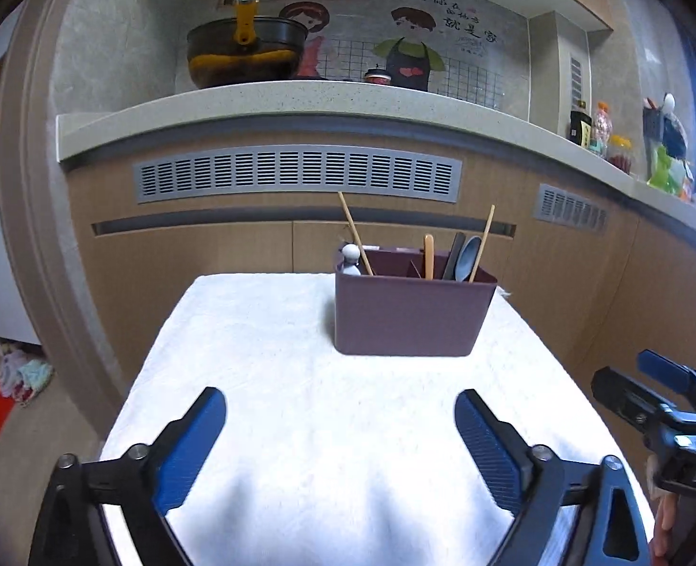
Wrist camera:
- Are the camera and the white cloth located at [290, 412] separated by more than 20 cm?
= Yes
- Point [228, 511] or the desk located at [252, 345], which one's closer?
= point [228, 511]
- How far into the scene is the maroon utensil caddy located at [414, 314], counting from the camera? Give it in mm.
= 315
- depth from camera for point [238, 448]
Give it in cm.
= 21.4
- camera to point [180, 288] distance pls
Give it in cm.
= 52.5
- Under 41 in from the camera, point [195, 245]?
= Yes
